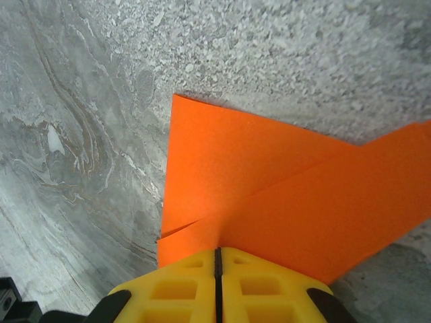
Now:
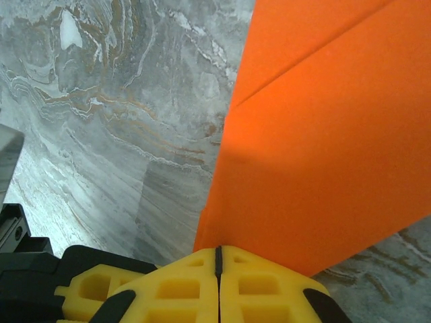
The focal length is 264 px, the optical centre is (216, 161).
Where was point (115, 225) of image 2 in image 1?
[102, 290]
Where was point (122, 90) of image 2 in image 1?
[96, 194]
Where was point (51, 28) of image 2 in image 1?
[41, 134]
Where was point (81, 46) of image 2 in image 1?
[64, 153]
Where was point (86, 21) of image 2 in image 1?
[66, 138]
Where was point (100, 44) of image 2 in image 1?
[77, 157]
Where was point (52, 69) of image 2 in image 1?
[44, 163]
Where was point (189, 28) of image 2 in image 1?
[135, 168]
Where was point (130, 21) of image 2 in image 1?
[96, 149]
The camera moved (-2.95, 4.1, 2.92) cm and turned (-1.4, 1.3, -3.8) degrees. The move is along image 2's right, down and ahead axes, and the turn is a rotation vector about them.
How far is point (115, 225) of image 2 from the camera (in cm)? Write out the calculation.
Match in image 1: (102, 290)
Lens distortion: small
With the camera's turn undone = (102, 290) rotated by (1.4, -1.3, 3.8) degrees = (88, 275)
Shift in y = 275 - 225 = 50 px
Pixels from centre = 275 - 161 = 114 px
Depth = (focal length * move down - pixels from centre * move ahead) / shift = (264 * 4.1 - 114 * 2.92) / 50 = (1082.4 - 332.88) / 50 = 749.52 / 50 = 15.0 cm
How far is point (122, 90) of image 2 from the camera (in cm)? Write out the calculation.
Match in image 1: (96, 194)
Lens distortion: small
With the camera's turn undone = (96, 194) rotated by (1.4, -1.3, 3.8) degrees = (87, 180)
Shift in y = 180 - 90 = 90 px
Pixels from centre = 180 - 161 = 19 px
Depth = (focal length * move down - pixels from centre * move ahead) / shift = (264 * 4.1 - 19 * 2.92) / 90 = (1082.4 - 55.48) / 90 = 1026.92 / 90 = 11.4 cm
